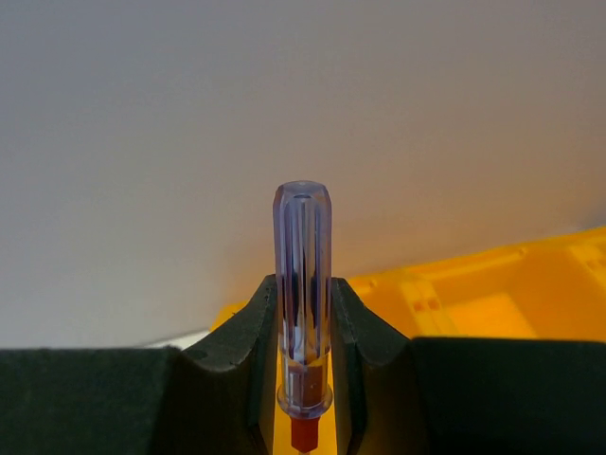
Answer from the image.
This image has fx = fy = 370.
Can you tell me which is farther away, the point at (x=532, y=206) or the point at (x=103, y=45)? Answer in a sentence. My answer is the point at (x=532, y=206).
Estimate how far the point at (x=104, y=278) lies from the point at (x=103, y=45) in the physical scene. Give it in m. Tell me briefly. Roughly 0.132 m.
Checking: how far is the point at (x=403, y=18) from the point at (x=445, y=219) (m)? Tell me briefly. Somewhere around 0.145 m.
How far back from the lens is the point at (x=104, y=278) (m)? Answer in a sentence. It's 0.211 m away.
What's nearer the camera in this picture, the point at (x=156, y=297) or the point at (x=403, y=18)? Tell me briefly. Going with the point at (x=403, y=18).
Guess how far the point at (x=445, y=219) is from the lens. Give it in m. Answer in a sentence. It's 0.257 m away.
